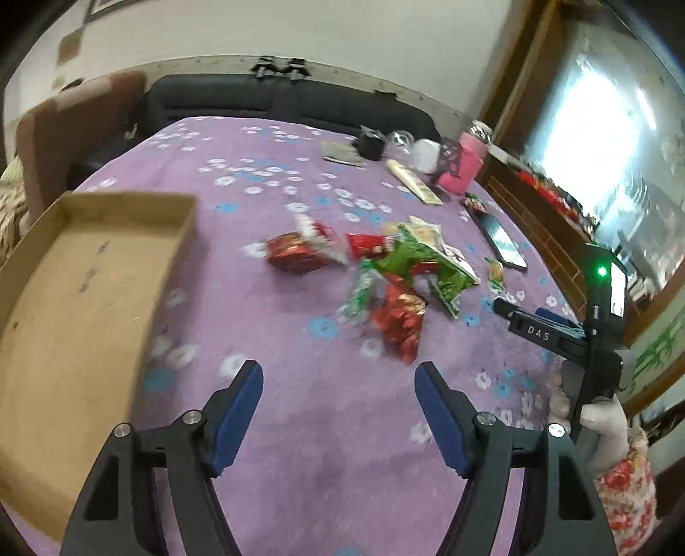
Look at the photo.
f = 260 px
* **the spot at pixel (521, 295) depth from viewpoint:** 0.332 metres
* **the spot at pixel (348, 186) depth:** 0.389 metres
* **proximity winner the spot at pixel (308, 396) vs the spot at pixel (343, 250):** the spot at pixel (308, 396)
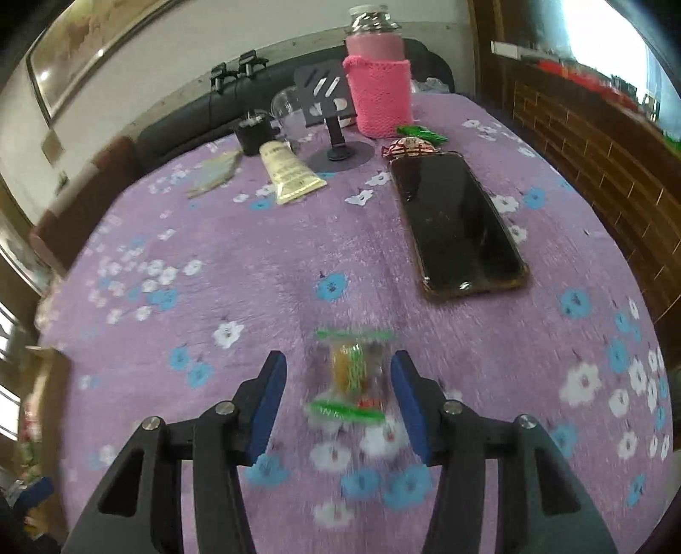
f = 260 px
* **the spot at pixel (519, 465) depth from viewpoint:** 0.044 metres
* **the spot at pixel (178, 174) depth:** 0.432 metres
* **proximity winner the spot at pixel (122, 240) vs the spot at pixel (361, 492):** the spot at pixel (361, 492)
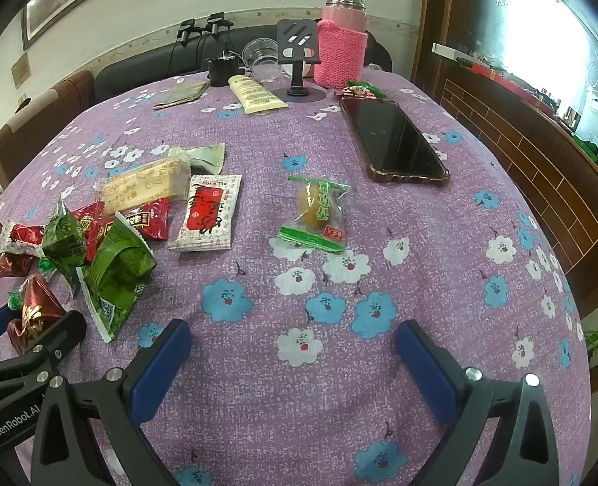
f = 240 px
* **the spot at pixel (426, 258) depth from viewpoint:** 0.134 metres
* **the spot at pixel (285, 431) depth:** 0.081 metres
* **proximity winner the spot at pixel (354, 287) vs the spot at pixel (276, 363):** the spot at pixel (276, 363)
